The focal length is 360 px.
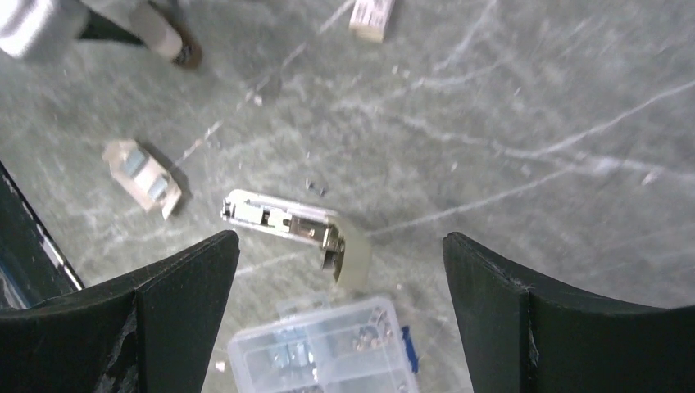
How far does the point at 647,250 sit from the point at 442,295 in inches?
6.10

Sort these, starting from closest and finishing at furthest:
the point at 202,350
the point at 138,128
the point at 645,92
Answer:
1. the point at 202,350
2. the point at 645,92
3. the point at 138,128

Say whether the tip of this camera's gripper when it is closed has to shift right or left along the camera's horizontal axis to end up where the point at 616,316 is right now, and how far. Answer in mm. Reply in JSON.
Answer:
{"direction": "right", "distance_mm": 44}

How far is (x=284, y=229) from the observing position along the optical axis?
303 mm

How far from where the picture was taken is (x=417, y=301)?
29.3 centimetres

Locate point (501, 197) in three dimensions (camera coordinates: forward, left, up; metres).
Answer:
(0.280, -0.116, -0.002)

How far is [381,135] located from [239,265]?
0.171 metres

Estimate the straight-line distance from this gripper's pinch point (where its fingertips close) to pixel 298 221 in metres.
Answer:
0.163

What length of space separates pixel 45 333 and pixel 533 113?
30.1 cm

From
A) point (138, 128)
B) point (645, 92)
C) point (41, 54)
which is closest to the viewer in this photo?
point (41, 54)

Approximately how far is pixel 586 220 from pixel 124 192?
406mm

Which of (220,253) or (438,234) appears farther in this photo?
(438,234)

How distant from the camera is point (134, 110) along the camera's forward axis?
33.7 centimetres

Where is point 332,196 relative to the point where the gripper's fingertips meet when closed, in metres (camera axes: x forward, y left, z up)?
(0.155, 0.013, 0.017)

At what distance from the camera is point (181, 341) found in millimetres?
100

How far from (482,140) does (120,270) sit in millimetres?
354

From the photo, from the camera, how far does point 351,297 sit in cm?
30.3

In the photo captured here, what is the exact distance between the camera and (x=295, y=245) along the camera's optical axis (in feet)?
1.020

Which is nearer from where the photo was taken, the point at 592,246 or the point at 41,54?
the point at 41,54

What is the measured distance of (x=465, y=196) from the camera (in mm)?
285

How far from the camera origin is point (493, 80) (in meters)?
0.279

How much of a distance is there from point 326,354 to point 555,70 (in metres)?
0.282

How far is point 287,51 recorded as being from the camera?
30.9 centimetres

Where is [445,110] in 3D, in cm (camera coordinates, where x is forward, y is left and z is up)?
(28.7, -7.4, 6.8)

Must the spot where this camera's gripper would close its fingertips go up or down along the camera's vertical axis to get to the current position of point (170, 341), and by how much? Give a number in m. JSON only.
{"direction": "down", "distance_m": 0.020}

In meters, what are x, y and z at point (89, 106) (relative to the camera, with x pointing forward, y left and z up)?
(0.346, 0.260, 0.087)

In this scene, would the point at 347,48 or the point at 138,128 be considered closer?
the point at 347,48
